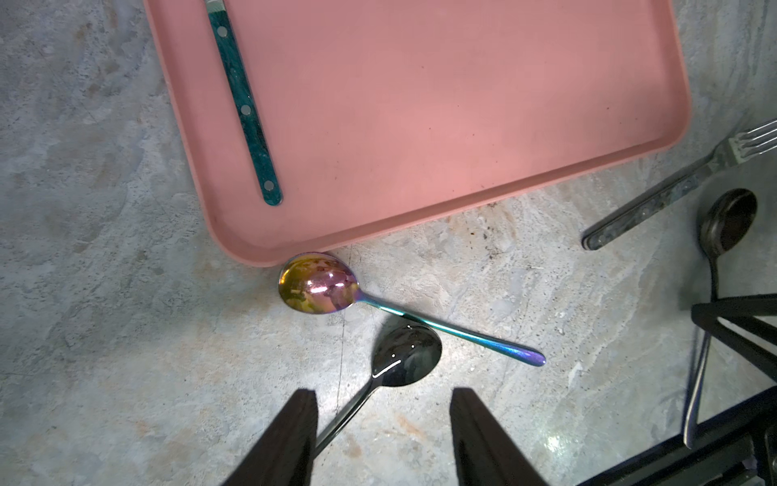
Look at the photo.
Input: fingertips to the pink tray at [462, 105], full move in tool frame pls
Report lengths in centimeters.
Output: The fingertips will meet the pink tray at [462, 105] after a gripper-frame move of 6.0 centimeters to the right, 8.4 centimeters up and 16.6 centimeters forward.
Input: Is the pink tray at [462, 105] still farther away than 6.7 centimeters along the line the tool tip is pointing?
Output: yes
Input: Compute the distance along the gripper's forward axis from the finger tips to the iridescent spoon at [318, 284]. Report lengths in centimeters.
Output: Roughly 7.9 centimeters.
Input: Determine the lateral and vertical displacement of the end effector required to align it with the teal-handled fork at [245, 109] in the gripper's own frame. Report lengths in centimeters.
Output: Move the gripper 9.0 centimeters to the left and 8.2 centimeters up.
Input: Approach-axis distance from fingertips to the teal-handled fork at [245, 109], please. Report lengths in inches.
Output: About 5.3 inches.
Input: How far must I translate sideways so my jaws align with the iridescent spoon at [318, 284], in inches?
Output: Probably 1.6 inches to the left.
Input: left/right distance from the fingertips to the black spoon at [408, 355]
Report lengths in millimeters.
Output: That's 16 millimeters to the right.
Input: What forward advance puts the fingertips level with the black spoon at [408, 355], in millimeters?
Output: About 68 millimeters.
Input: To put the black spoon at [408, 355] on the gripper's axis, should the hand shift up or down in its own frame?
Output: In the gripper's frame, pointing straight at the black spoon at [408, 355] requires the gripper to move down.
